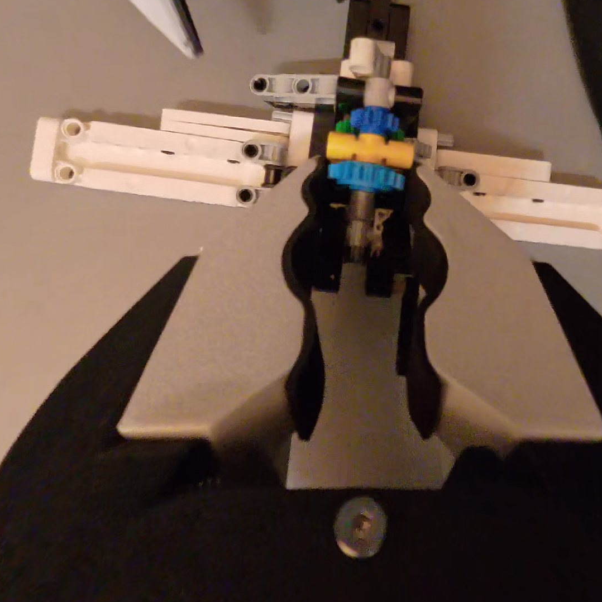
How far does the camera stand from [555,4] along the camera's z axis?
17.0cm

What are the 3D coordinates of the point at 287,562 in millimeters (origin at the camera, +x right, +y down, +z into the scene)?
(-1, 27, 54)

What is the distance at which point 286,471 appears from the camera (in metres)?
0.17

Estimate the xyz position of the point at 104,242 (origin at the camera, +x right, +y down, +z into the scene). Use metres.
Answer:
(-0.071, -0.024, 0.179)

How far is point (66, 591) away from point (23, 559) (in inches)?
0.40

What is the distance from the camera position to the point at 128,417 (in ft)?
0.24

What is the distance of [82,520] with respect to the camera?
0.07 metres

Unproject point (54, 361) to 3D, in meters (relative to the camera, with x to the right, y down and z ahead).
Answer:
(-0.084, 0.018, 0.180)

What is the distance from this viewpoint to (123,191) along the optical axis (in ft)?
0.57

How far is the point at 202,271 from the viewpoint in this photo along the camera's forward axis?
9.7 centimetres

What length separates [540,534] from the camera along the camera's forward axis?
0.05 meters

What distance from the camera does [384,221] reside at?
0.13 m

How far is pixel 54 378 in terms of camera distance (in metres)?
0.18

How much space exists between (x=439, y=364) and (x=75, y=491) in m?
0.05
